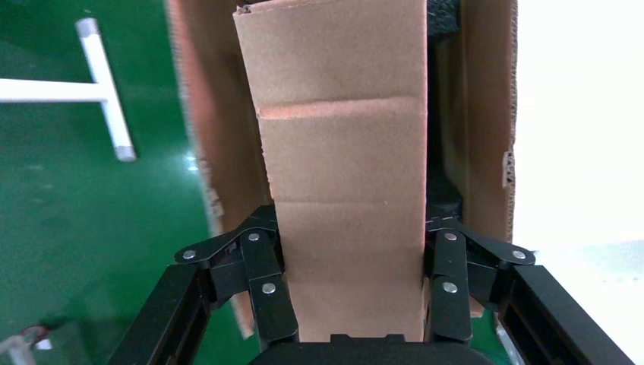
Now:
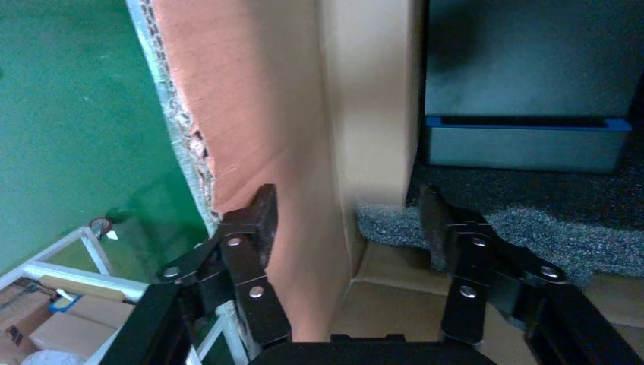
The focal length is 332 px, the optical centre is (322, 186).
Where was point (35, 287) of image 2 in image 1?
out of view
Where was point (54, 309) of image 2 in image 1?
out of view
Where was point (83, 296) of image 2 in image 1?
out of view
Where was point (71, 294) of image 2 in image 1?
out of view
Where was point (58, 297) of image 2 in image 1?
out of view
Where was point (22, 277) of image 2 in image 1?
out of view
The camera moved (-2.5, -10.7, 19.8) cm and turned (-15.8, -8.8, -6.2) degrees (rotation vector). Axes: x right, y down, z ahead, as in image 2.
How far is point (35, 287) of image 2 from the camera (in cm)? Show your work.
Match in image 1: out of view, so can't triangulate
Depth ≈ 117.6 cm
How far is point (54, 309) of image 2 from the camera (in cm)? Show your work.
Match in image 1: out of view, so can't triangulate
Depth ≈ 110.1 cm
